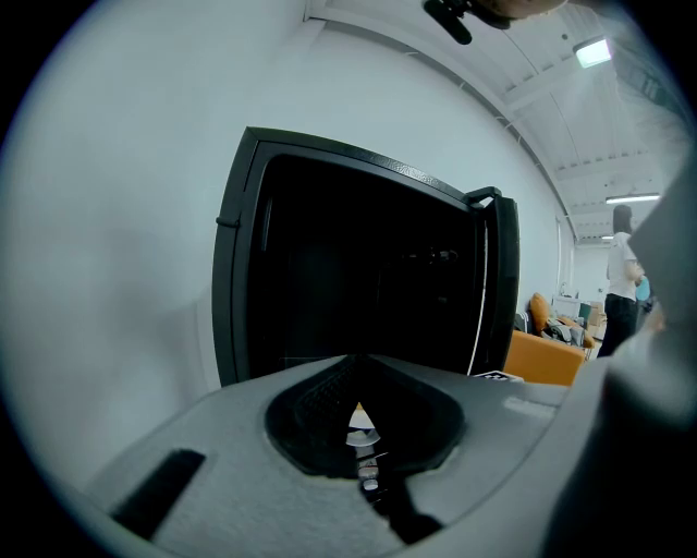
From the camera, the surface at (x=498, y=278) is more distant than the surface at (x=291, y=152) by 68 mm.
The camera sees the surface at (x=202, y=312) at a depth of 416 mm.
In camera coordinates, the surface at (x=416, y=179) has a depth of 185 mm.
